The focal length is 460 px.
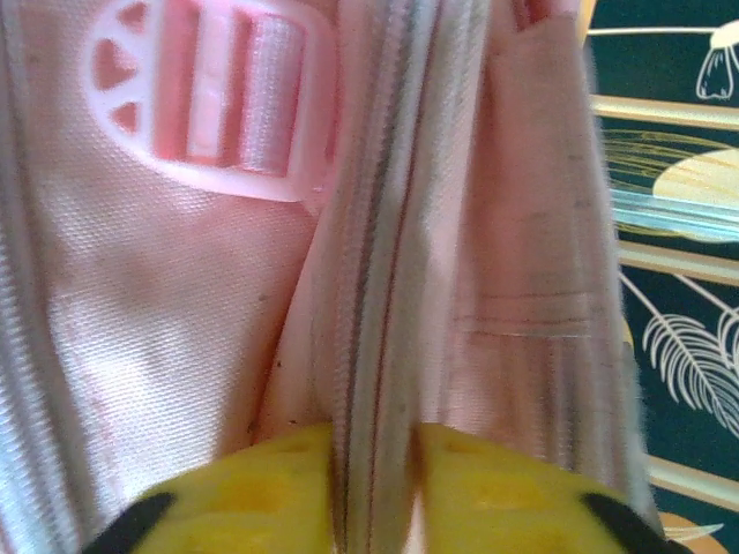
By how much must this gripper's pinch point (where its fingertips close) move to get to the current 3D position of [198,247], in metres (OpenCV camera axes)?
(-0.038, -0.041, 0.005)

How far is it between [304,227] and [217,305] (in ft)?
0.08

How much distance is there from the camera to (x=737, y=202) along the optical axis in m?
0.73

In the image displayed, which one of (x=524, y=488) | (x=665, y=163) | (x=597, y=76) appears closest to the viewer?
(x=524, y=488)

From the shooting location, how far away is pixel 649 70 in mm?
530

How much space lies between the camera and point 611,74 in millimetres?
552

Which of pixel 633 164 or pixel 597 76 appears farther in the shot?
pixel 633 164

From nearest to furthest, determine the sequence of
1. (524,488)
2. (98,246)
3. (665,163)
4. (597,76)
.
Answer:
(524,488)
(98,246)
(597,76)
(665,163)

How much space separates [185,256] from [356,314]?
4.1 cm

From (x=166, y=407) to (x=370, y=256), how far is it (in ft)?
0.19

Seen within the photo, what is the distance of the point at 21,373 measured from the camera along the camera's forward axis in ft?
0.30

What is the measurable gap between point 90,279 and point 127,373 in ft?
0.07

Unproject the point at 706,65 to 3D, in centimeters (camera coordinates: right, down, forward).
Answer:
(37.5, -23.7, 50.0)

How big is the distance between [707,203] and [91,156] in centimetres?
92.0

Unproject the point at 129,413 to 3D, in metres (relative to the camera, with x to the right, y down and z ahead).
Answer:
(-0.052, 0.029, 0.098)

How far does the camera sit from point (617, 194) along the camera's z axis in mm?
812

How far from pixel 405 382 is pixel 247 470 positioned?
0.03 metres

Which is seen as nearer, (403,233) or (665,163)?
(403,233)

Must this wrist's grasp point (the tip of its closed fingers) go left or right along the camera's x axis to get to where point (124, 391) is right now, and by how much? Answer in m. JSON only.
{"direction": "left", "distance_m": 0.054}

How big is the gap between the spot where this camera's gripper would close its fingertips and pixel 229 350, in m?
0.04

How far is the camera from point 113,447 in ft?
0.33

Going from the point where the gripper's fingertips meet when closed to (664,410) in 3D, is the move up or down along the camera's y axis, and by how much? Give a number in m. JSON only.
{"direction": "down", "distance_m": 0.180}

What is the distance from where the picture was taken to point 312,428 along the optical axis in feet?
0.28

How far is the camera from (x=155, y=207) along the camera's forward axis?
9.5 centimetres

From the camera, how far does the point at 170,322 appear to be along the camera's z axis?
0.10 metres

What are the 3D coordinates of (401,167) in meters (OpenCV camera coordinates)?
(0.006, -0.020, 0.083)
